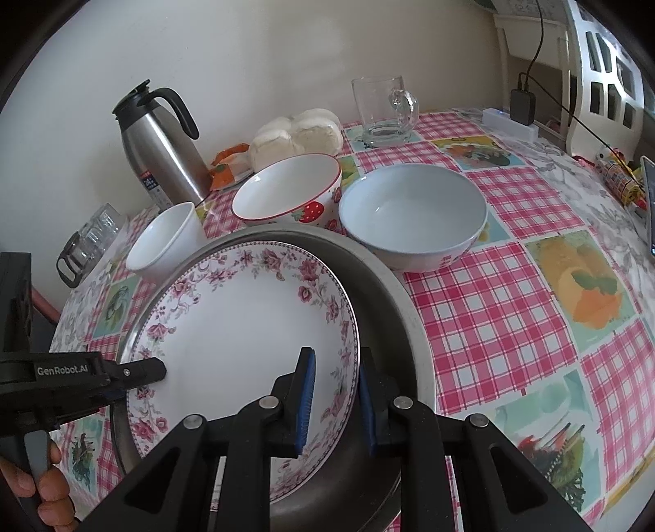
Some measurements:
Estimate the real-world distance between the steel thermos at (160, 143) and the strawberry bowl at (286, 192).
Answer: 11.2 inches
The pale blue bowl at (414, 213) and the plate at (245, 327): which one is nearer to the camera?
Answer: the plate
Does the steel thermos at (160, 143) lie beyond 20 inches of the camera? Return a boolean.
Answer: false
